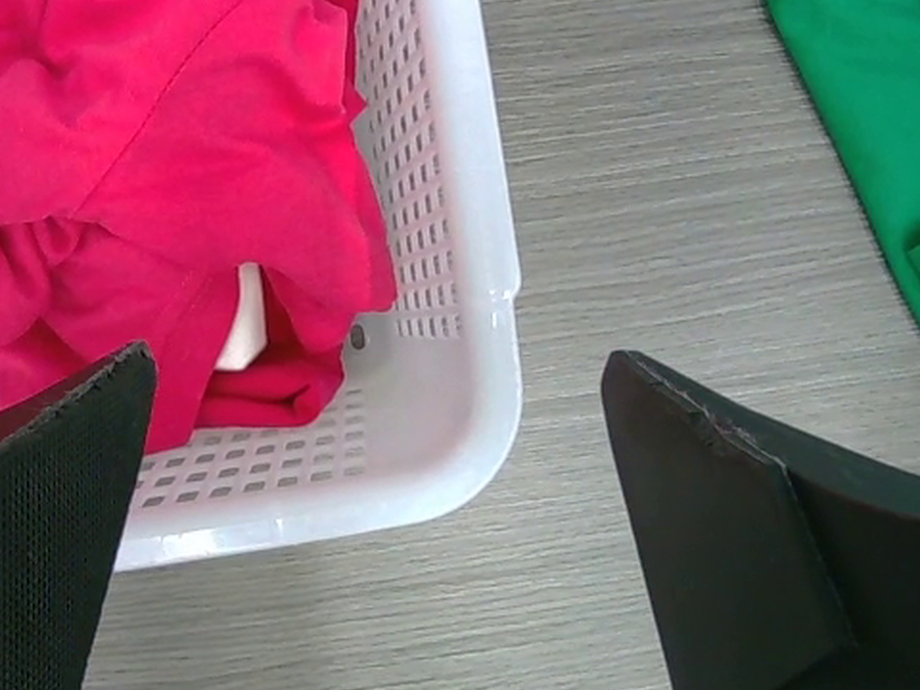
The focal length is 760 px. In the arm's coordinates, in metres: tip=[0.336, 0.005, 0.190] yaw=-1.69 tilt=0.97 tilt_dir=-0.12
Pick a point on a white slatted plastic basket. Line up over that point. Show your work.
White slatted plastic basket: pixel (414, 434)
Spot straight below the gripper: (388, 353)
Error right in the picture ≈ 0.009 m
Error up in the picture ≈ -0.025 m
Picture right, in the arm's axes = (cos(yaw), sin(yaw)) = (cos(-1.69), sin(-1.69)) = (-0.119, -0.993)
Picture up, in the arm's axes = (-sin(yaw), cos(yaw)) = (0.993, -0.119)
Move = error right × picture right + error up × picture up = 0.009 × (-0.119, -0.993) + (-0.025) × (0.993, -0.119) = (-0.026, -0.006) m
Goal = tip + move = (0.336, 0.005) + (-0.026, -0.006) = (0.310, -0.001) m
Distance to move = √((-0.026)² + (-0.006)²) = 0.027 m
Lined up before the move (within 0.02 m)? 0.027 ≥ 0.02, so no
